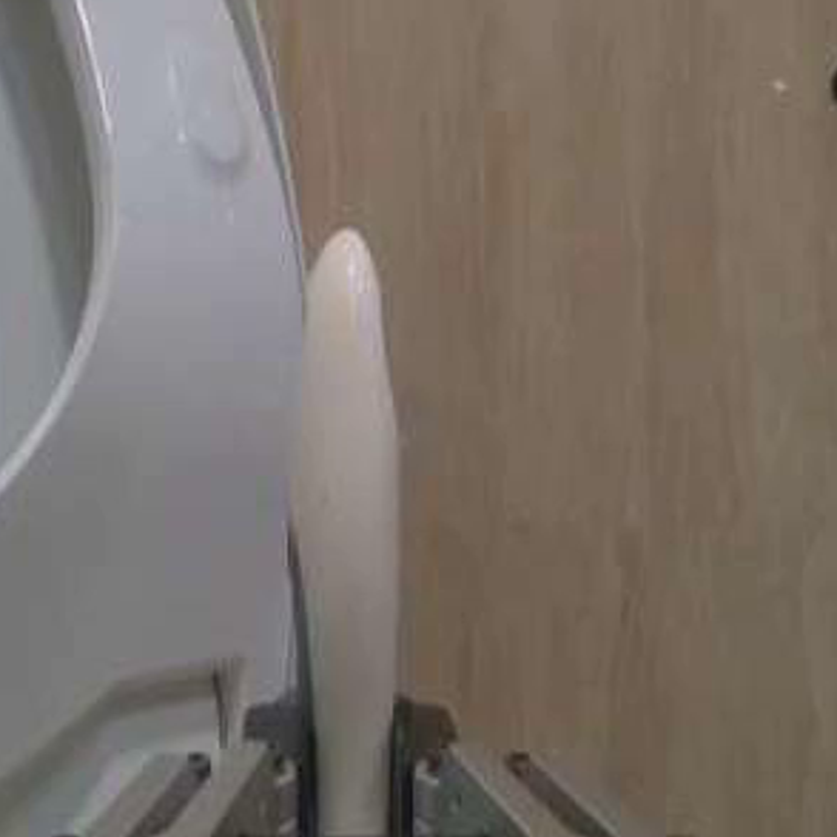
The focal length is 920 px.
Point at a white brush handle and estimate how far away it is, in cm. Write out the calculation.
Pixel: (340, 533)
Edge pixels: (294, 533), (399, 533)
Size in pixels = 399 - 294 = 105 px
Actual size ~ 1.9 cm
Distance = focal length * actual size / size in pixels = 920 * 1.9 / 105 = 16.6 cm
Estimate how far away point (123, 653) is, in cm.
30.7
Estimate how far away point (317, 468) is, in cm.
17.0
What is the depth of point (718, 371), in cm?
54.9
